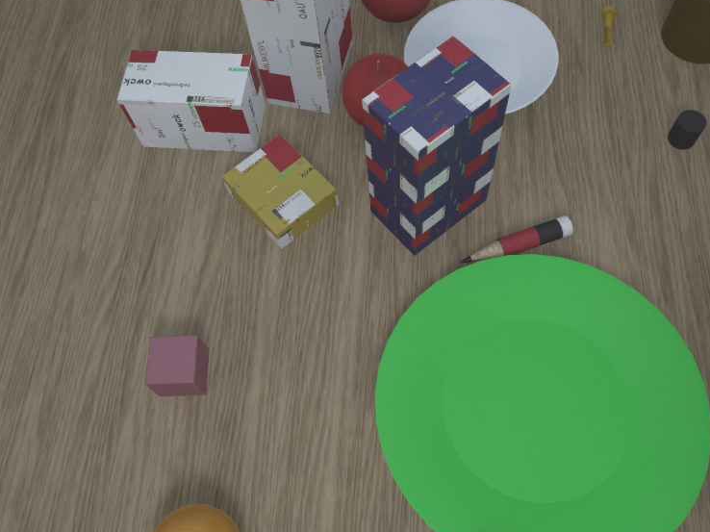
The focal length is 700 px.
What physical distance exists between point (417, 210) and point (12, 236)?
40.4 centimetres

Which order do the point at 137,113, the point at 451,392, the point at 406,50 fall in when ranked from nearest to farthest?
the point at 451,392, the point at 137,113, the point at 406,50

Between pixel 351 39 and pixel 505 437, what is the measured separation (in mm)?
441

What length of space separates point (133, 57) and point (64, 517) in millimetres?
419

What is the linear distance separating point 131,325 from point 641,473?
1.476 feet

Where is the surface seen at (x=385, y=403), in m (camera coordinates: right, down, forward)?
(0.025, 0.113, 0.574)

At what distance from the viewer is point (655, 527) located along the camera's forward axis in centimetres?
52.3

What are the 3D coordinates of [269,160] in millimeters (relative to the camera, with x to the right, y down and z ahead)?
(-81, -101, 668)

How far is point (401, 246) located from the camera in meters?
0.654

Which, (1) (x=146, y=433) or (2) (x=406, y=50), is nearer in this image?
(1) (x=146, y=433)

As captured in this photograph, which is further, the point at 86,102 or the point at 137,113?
the point at 86,102

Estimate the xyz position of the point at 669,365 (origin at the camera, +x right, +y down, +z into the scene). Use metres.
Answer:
(0.258, 0.081, 0.577)

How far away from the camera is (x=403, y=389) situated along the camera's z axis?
58.3 cm

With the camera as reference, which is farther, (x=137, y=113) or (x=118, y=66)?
(x=118, y=66)

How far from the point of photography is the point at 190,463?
580mm

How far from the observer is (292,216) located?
0.640 meters

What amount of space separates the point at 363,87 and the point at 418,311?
218 mm

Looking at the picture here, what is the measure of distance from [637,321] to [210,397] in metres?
0.370

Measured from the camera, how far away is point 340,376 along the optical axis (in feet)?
1.984

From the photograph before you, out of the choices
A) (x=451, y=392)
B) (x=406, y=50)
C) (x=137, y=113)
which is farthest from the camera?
(x=406, y=50)

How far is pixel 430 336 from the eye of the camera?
60.3 centimetres

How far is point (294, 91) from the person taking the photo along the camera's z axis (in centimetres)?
70.5

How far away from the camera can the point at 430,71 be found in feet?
1.728
